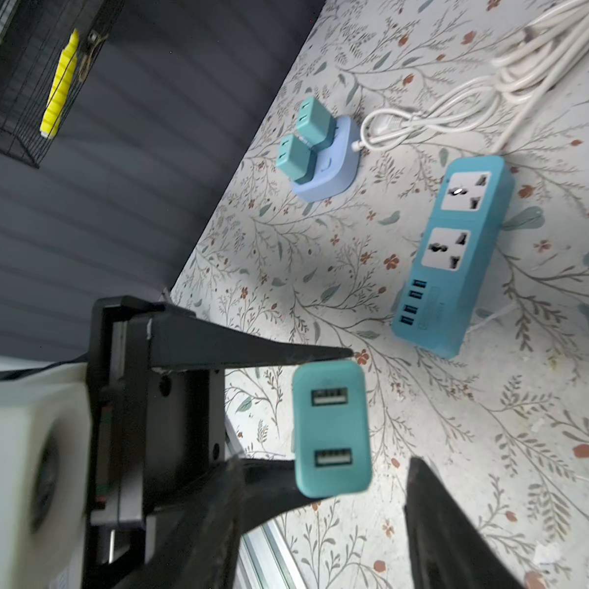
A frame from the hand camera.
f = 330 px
What width must the gripper clear to close on the teal charger plug at [330, 393]? Answer: About 2.5 centimeters
How wide should I open the fingers to get around the blue power strip at [454, 254]? Answer: About 5.6 centimeters
How long is the blue power strip at [454, 254] please? Answer: About 15.8 centimeters
I'm trying to figure out if the teal charger plug at [330, 393] or the blue power strip at [454, 254] is closer to the camera. Which? Answer: The teal charger plug
